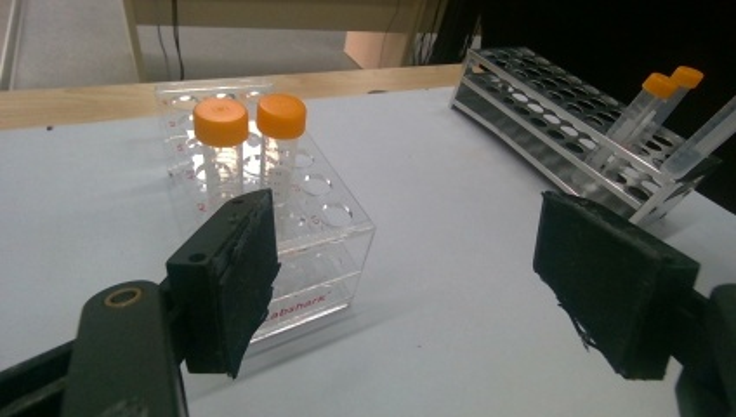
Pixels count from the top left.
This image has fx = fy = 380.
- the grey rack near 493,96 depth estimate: 414 mm
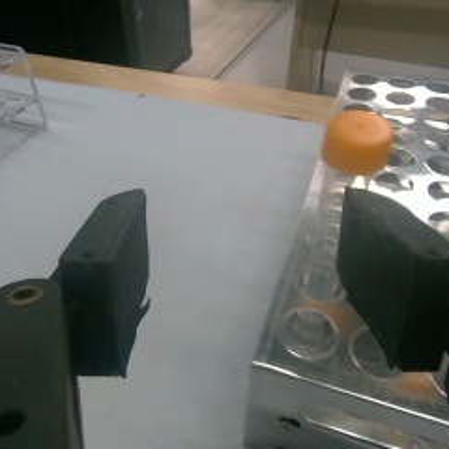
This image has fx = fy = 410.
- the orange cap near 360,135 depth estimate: 123 mm
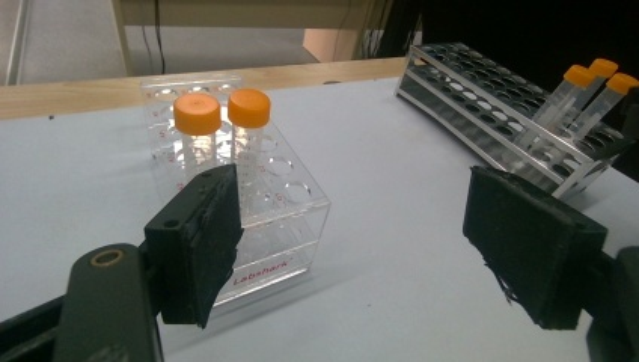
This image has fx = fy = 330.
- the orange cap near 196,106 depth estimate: 148 mm
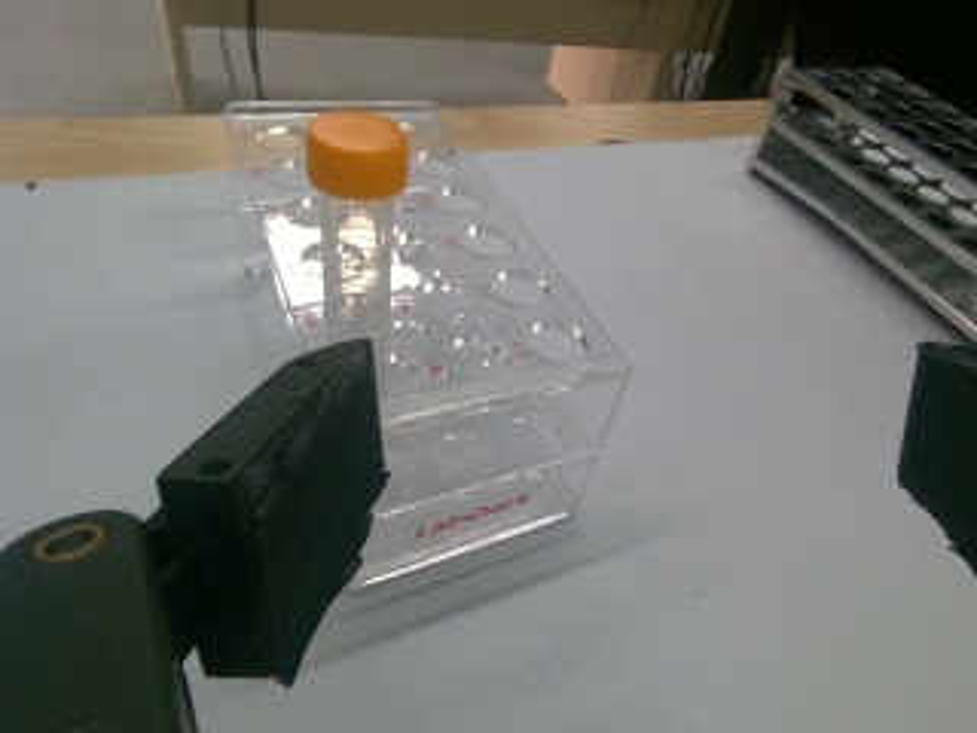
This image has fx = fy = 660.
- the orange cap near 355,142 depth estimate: 135 mm
